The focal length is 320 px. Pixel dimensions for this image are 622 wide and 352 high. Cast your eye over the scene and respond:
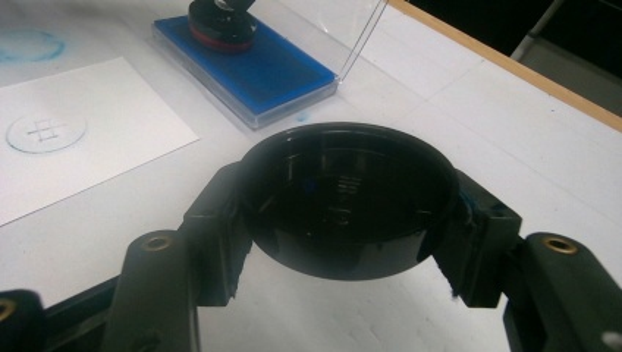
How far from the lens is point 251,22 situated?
0.255 meters

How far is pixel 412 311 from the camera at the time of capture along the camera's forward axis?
160mm

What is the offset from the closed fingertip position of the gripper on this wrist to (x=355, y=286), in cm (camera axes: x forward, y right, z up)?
(5.1, 1.4, -5.0)

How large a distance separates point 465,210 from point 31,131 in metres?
0.231

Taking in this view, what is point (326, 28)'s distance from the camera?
345 mm

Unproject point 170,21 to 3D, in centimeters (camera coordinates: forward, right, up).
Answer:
(26.4, -11.6, 12.9)

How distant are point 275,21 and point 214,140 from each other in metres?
0.187

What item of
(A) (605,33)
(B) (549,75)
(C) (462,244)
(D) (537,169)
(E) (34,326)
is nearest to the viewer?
(E) (34,326)

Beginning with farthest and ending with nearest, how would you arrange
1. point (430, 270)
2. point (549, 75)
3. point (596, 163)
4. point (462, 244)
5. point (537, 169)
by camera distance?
point (549, 75)
point (596, 163)
point (537, 169)
point (430, 270)
point (462, 244)

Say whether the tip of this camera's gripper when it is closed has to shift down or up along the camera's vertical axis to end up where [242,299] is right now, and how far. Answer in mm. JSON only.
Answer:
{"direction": "down", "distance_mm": 51}

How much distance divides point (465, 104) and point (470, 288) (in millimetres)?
264

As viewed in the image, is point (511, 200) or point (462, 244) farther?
point (511, 200)

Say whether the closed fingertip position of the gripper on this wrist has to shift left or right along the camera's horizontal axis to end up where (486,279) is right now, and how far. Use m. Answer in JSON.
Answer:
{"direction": "right", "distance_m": 0.033}

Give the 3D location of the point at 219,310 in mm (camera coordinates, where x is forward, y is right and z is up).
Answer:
(143, -41, -61)

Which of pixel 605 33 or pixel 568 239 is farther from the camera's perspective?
pixel 605 33

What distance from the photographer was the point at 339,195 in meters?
0.111

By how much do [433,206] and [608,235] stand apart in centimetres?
22.0

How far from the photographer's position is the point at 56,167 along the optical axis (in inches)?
6.81

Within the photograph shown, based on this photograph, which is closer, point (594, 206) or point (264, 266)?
point (264, 266)

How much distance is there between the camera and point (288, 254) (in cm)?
7.6

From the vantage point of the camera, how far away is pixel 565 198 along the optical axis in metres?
0.241

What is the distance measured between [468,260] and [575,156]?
285 millimetres

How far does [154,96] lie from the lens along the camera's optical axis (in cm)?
22.5

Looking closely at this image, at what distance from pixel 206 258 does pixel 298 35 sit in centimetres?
29.8

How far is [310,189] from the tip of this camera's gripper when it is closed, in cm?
0.9

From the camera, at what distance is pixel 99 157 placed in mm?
183

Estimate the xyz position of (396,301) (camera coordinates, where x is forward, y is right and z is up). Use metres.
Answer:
(0.162, 0.044, -0.064)
